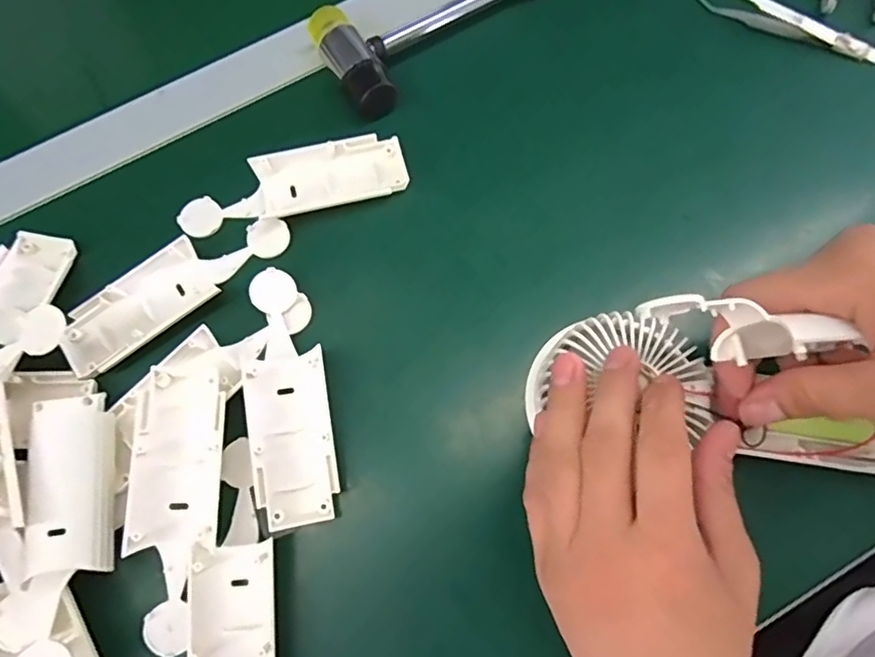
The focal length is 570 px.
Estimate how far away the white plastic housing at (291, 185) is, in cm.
33.0
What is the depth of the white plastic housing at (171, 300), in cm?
31.6
